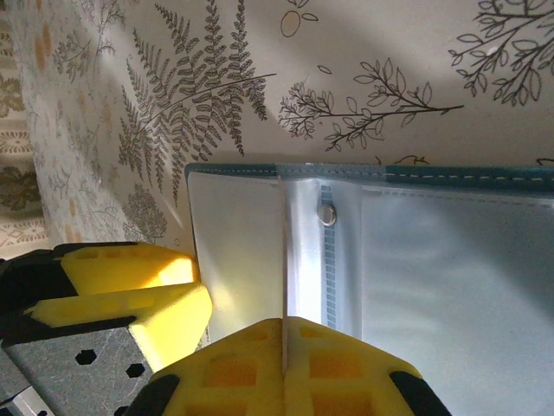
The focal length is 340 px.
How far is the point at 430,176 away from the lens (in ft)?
0.276

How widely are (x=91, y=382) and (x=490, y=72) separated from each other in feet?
0.480

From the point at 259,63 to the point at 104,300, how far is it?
0.348 feet

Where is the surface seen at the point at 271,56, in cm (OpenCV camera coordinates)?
(-0.3, -5.3, 11.7)

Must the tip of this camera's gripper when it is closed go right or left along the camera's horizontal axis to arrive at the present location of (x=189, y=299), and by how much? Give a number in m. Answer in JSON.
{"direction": "left", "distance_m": 0.039}

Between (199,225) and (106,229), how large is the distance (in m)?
0.164

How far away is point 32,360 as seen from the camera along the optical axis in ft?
0.342

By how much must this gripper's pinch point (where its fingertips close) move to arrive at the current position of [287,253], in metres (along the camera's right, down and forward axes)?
(0.002, -0.020, 0.025)

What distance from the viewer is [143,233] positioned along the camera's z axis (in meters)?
0.227

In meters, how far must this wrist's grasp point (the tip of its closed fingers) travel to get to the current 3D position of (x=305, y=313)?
0.028

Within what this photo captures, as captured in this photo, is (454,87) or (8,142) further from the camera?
(8,142)

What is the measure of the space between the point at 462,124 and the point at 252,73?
7.7 centimetres

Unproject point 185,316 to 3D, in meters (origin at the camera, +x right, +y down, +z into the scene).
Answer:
(-0.038, 0.044, 0.136)

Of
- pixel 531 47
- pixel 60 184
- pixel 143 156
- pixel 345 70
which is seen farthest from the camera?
pixel 60 184

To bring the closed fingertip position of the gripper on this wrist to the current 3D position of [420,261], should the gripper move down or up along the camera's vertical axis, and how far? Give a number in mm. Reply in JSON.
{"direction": "up", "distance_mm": 22}

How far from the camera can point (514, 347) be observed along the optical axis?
0.076 meters

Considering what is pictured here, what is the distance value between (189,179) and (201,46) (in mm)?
60

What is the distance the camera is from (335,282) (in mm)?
109

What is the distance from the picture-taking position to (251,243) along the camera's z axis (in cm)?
13.2

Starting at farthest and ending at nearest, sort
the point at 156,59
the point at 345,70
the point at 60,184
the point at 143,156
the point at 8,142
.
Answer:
the point at 8,142 → the point at 60,184 → the point at 143,156 → the point at 156,59 → the point at 345,70

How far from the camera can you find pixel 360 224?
0.098 m

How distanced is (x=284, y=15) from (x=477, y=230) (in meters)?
0.088

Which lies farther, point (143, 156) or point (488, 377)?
point (143, 156)

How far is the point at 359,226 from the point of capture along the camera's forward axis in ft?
0.322

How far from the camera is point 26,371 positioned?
4.12 inches

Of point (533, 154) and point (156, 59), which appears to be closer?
point (533, 154)

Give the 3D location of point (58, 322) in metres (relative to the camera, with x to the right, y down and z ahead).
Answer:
(-0.074, 0.039, 0.112)
